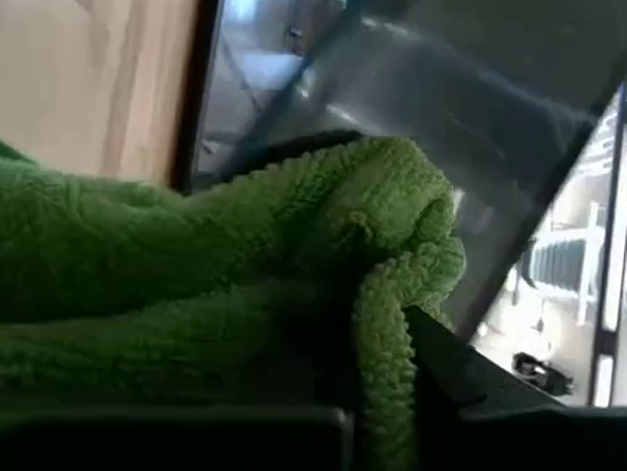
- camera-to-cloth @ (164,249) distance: 4 inches.
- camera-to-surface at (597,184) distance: 126 inches.
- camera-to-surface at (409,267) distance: 3 inches.
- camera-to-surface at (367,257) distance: 3 inches.
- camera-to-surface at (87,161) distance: 12 inches.
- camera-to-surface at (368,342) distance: 3 inches.
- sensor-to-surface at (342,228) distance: 3 inches.
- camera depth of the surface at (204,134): 20 inches.
